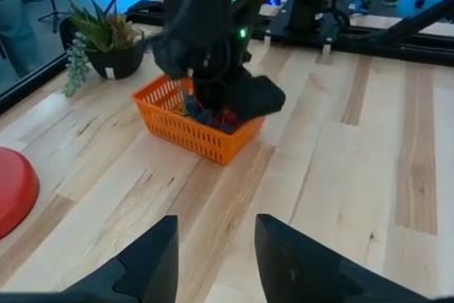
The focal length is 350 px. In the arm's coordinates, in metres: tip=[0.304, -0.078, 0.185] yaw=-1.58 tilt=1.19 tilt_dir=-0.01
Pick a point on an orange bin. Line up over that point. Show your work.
Orange bin: at (191, 127)
Spot straight below the gripper: below the image
Error right in the image ≈ -0.006 m
Error up in the image ≈ 0.262 m
Image right, in the arm's axes = (cos(yaw), sin(yaw)) = (cos(-1.58), sin(-1.58)) = (-0.009, -1.000)
Image up, in the arm's axes = (-sin(yaw), cos(yaw)) = (1.000, -0.009)
Move = error right × image right + error up × image up = -0.006 × (-0.009, -1.000) + 0.262 × (1.000, -0.009) = (0.262, 0.004) m
New position = tip + move = (0.304, -0.078) + (0.262, 0.004) = (0.566, -0.074) m
Distance to move = √(0.262² + 0.004²) = 0.262 m
Already lined up (within 0.02 m)? 0.262 ≥ 0.02, so no
